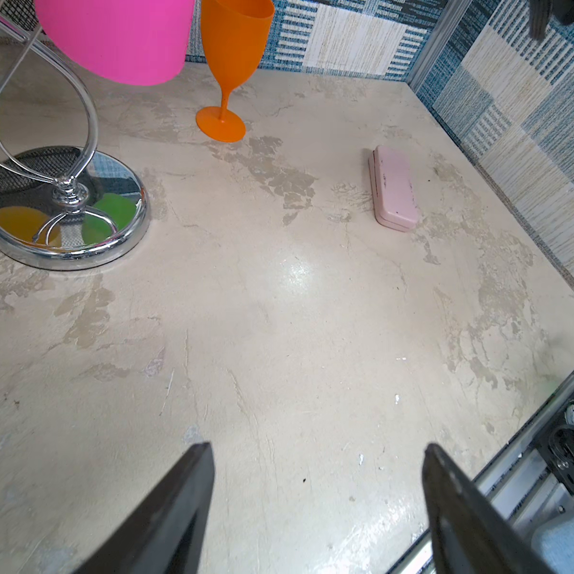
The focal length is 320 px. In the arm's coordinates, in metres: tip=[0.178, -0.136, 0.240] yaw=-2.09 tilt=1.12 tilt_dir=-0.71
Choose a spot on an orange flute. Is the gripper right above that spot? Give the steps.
Orange flute: at (236, 22)
Going straight down, the gripper lands at: (223, 500)
Offset right in the picture ~ -0.070 m (as if seen from straight overhead; perspective puts the point's pixel right of the landing spot)
Offset up in the picture ~ 0.405 m
Picture right, in the arm's axes = (cos(yaw), sin(yaw)) = (cos(-2.09), sin(-2.09)) = (-0.496, -0.868)
Picture up, in the arm's axes = (-sin(yaw), cos(yaw)) = (0.868, -0.496)
Move = offset right * picture right + offset up * picture up = -0.070 * (-0.496, -0.868) + 0.405 * (0.868, -0.496) = (0.386, -0.140) m
Goal = tip + move = (0.178, -0.136) + (0.386, -0.140) = (0.564, -0.276) m
Length of the move = sqrt(0.386**2 + (-0.140)**2) = 0.411 m
Lined up (within 0.02 m)? 0.411 >= 0.02, so no
